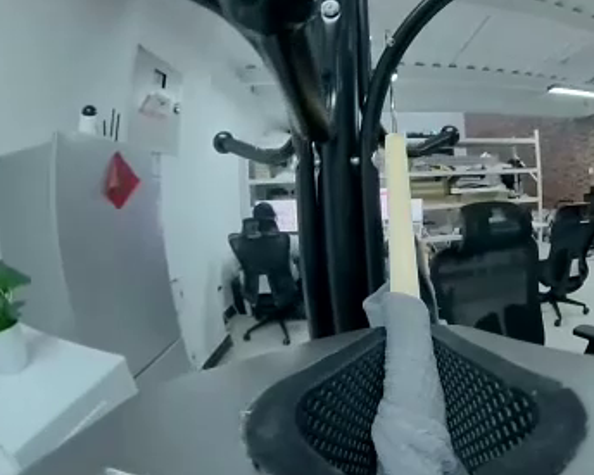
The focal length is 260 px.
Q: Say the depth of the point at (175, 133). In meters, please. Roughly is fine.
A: 1.71 meters
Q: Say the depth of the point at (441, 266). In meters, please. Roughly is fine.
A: 0.69 meters
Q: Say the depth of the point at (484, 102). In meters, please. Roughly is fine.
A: 2.70 meters
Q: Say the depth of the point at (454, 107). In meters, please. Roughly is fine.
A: 2.84 meters
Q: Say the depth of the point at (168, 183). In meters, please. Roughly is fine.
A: 1.69 meters
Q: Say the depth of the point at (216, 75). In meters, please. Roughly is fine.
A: 2.24 meters
